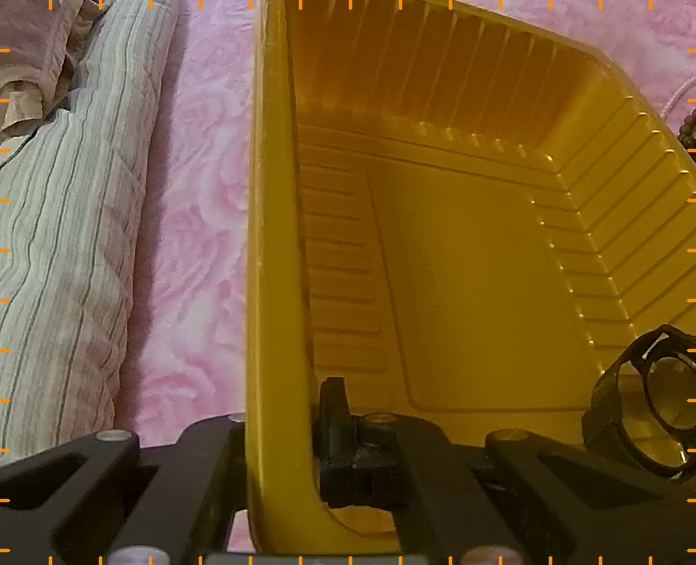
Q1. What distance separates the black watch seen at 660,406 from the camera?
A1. about 21.0 centimetres

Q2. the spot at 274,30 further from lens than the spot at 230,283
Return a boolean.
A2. false

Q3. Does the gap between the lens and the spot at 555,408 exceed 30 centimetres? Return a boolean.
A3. false

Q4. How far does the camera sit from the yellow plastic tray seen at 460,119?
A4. about 30.9 centimetres

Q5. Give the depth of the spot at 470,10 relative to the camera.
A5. about 27.8 centimetres

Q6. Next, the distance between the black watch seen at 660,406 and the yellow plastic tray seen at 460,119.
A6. about 17.9 centimetres

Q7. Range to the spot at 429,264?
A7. about 24.5 centimetres

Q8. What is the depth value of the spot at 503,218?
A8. about 27.7 centimetres

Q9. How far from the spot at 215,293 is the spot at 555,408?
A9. about 24.2 centimetres

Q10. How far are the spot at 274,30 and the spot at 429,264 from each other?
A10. about 11.1 centimetres

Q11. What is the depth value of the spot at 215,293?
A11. about 38.7 centimetres

